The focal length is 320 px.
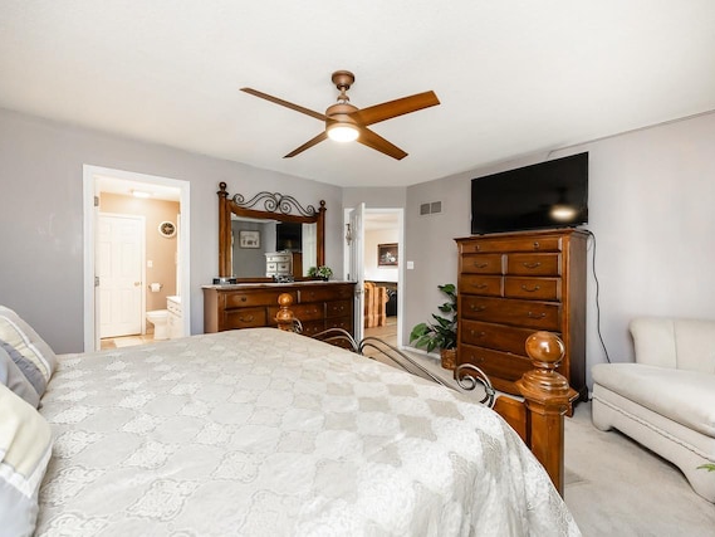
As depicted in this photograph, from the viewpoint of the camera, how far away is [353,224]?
4.56 metres

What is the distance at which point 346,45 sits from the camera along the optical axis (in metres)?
1.78

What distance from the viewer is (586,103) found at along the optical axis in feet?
7.90

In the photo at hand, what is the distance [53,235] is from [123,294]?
3006 mm

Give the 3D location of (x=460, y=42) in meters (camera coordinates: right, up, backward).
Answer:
(0.56, 1.24, -1.75)

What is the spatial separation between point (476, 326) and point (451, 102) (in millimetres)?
2180

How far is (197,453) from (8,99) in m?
3.31

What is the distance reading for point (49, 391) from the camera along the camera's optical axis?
3.83ft

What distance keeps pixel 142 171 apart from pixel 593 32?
12.3ft

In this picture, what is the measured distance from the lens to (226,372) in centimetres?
137

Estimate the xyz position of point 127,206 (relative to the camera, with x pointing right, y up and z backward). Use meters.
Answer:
(-3.88, 1.04, -5.39)

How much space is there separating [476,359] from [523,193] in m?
1.82

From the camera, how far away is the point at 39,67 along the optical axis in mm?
2019

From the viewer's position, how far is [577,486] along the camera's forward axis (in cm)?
185

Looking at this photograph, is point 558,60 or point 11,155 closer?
point 558,60

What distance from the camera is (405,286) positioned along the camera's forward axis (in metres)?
4.97

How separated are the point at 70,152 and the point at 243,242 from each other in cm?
175

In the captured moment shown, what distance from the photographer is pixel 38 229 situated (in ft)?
9.02

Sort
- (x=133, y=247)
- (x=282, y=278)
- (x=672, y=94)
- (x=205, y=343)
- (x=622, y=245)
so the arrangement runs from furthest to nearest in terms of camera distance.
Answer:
(x=133, y=247) → (x=282, y=278) → (x=622, y=245) → (x=672, y=94) → (x=205, y=343)

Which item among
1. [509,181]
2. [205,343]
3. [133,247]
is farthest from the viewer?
[133,247]

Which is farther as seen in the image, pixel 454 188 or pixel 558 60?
pixel 454 188

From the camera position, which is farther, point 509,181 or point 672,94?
point 509,181

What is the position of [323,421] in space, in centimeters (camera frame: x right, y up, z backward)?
(-10, -45, -94)
